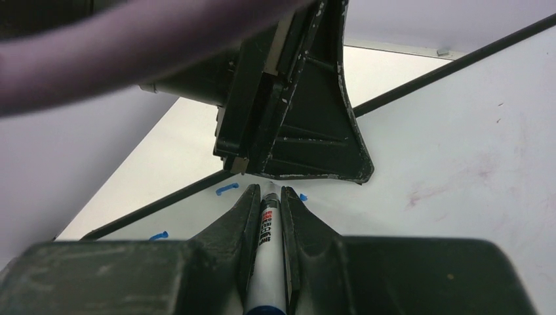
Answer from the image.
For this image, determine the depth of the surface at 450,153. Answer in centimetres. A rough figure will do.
Close to 18 cm.
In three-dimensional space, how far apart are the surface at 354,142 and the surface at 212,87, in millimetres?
It comes to 83 mm.
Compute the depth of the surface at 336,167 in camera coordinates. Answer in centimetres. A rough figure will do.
It's 17 cm away.
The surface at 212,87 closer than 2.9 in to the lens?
No
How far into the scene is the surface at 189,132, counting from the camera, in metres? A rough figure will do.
It's 0.60 m away.
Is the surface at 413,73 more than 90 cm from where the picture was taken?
No
